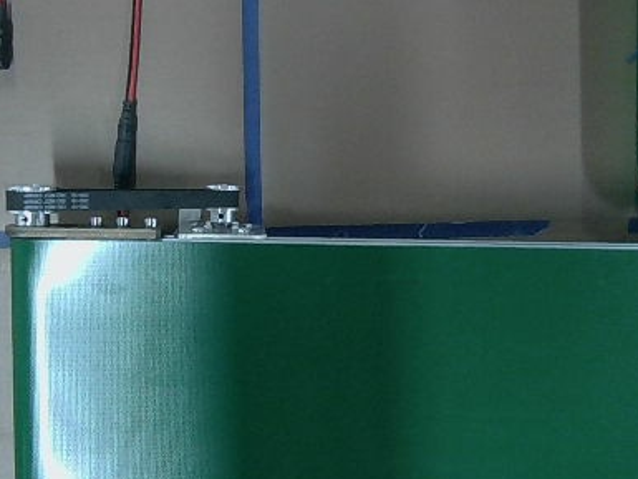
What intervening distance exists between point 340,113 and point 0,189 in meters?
0.211

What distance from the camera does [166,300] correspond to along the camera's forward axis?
400mm

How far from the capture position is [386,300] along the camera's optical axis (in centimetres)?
41.4

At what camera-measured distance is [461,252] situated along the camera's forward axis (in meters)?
0.415

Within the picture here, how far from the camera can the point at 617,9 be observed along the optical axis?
0.484 meters

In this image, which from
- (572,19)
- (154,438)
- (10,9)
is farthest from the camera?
(572,19)

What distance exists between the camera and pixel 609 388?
43.4 cm

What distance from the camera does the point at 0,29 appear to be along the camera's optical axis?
0.430 metres

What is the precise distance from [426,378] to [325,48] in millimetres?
203

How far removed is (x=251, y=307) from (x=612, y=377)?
0.203m

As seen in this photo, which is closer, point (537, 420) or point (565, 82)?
point (537, 420)

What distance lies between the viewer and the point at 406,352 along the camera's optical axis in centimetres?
41.9

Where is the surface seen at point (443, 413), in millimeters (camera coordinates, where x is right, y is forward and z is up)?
(67, 425, -95)

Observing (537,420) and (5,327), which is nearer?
(537,420)

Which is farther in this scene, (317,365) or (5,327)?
(5,327)

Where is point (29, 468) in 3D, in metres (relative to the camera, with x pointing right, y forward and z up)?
(-0.155, 0.403, -0.123)

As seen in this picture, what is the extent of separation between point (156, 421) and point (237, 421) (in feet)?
0.143

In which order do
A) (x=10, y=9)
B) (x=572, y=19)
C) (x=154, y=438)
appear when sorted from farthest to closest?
(x=572, y=19)
(x=10, y=9)
(x=154, y=438)

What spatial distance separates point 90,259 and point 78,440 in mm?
98

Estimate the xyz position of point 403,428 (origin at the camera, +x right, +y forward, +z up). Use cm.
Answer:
(4.6, 42.3, -10.3)

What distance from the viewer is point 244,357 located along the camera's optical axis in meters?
0.409

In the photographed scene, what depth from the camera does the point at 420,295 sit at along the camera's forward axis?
416mm

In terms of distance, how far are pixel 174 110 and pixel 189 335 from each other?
14.1 cm
